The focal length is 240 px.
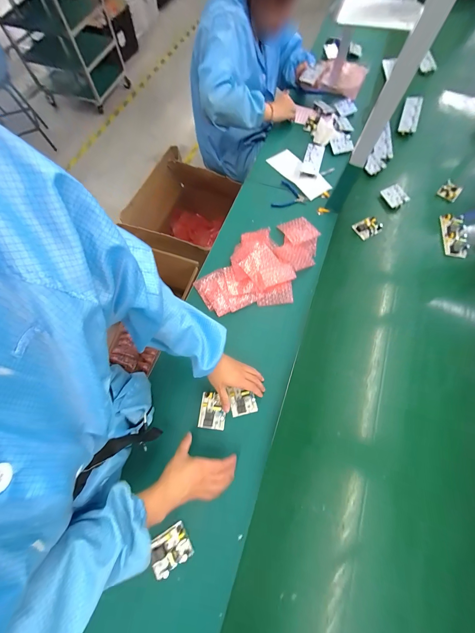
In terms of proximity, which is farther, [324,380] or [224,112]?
[224,112]

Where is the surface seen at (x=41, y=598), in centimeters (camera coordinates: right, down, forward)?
(-21.9, 31.4, 26.1)

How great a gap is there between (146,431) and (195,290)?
401mm

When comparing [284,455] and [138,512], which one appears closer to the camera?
[138,512]

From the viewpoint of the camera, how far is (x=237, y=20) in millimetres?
819

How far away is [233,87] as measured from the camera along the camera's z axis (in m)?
0.816

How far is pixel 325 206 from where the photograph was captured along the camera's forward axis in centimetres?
84.3

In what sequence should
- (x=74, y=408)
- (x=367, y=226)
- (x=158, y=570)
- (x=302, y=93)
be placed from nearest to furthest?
(x=74, y=408) → (x=158, y=570) → (x=367, y=226) → (x=302, y=93)

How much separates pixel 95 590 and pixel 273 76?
5.166 ft

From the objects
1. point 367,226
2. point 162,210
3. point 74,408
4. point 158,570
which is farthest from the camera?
point 162,210

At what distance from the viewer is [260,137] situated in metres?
1.186

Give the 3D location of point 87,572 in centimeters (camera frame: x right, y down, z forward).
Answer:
(-18.7, 32.0, 29.3)

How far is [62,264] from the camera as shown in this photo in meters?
0.222

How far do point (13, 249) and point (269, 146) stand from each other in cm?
107.9

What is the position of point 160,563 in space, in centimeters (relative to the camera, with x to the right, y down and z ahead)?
(-15.6, 49.9, 47.6)

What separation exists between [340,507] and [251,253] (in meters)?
0.667

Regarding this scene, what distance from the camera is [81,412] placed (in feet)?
0.925

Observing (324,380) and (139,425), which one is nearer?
(139,425)

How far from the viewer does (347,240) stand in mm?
835

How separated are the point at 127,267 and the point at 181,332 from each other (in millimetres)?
184

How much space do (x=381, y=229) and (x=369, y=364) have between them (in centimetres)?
47.8

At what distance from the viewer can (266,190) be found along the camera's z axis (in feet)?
2.907

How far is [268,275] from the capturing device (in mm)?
668
